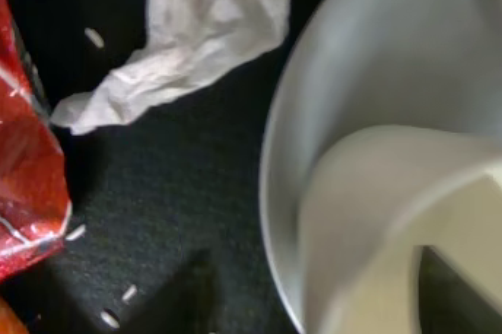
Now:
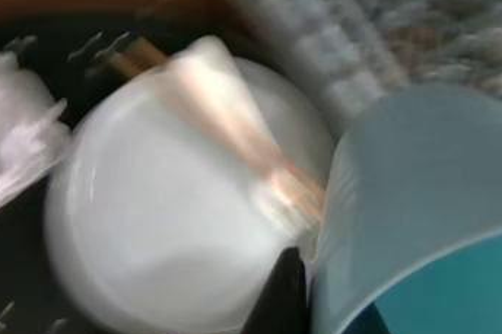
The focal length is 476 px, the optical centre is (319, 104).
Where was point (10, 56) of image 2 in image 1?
out of view
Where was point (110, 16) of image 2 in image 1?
out of view
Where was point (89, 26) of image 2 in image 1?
out of view
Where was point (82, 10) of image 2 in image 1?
out of view
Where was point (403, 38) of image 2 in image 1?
out of view
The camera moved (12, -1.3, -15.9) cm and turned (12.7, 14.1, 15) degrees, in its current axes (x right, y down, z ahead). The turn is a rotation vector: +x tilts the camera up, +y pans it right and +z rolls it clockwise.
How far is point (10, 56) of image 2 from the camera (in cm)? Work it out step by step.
In image 1: out of view, so can't triangulate
Depth ≈ 29.5 cm
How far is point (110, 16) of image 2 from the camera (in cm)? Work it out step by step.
In image 1: out of view, so can't triangulate
Depth ≈ 32.0 cm
